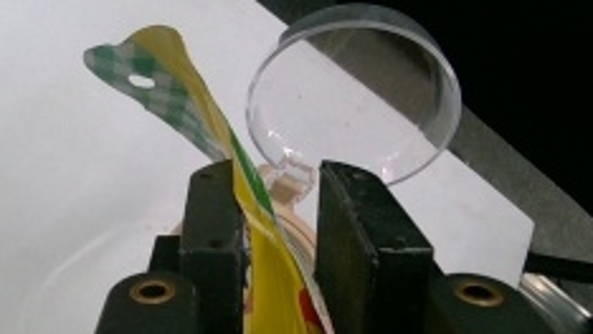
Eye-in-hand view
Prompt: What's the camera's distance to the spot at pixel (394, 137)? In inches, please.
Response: 9.1 in

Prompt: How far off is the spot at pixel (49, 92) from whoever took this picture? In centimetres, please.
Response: 32.1 cm

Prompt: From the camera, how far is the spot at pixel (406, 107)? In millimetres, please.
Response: 225 mm

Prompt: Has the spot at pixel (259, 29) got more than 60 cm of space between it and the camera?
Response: no

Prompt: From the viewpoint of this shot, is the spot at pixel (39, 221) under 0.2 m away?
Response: no

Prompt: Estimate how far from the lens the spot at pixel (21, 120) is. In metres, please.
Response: 0.303 m

